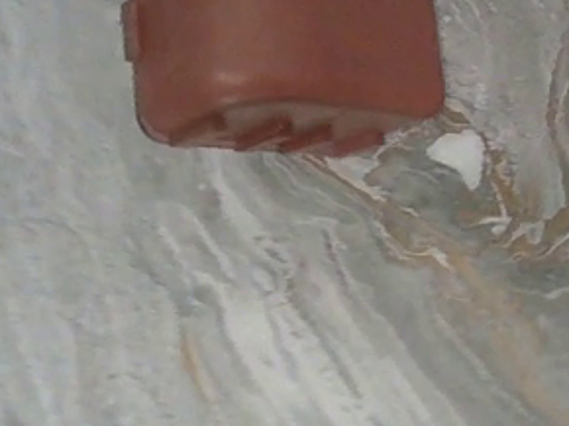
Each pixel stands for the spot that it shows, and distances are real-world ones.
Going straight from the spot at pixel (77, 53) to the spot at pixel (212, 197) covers 3.1 in.
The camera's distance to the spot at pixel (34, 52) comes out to 11.5 in.
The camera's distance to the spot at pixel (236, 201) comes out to 10.5 in.
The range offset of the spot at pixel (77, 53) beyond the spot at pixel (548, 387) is 2.2 in.
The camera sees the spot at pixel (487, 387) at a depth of 9.3 in.
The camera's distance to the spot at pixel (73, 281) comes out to 10.4 in.
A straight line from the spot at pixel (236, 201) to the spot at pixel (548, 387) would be 4.7 in long.
